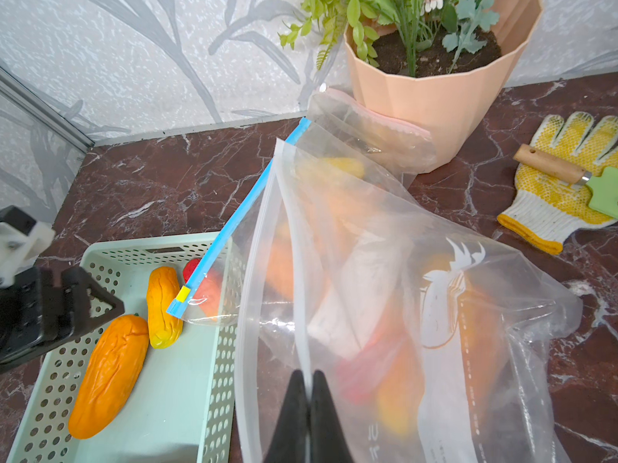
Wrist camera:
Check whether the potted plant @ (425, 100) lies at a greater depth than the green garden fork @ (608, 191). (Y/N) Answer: N
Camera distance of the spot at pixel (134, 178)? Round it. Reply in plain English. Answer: The camera is separated from the spot at pixel (134, 178) by 57 centimeters.
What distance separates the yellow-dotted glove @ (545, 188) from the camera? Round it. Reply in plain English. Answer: Measured from the camera, the yellow-dotted glove @ (545, 188) is 37 centimeters away.
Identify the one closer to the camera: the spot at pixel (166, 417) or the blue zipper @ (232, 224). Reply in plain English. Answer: Measured from the camera, the closer of the spot at pixel (166, 417) and the blue zipper @ (232, 224) is the blue zipper @ (232, 224).
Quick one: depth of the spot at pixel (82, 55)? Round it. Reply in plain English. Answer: Looking through the camera, the spot at pixel (82, 55) is about 49 centimeters away.
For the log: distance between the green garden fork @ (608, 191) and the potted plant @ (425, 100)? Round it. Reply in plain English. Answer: Measured point to point, the green garden fork @ (608, 191) and the potted plant @ (425, 100) are 29 centimeters apart.
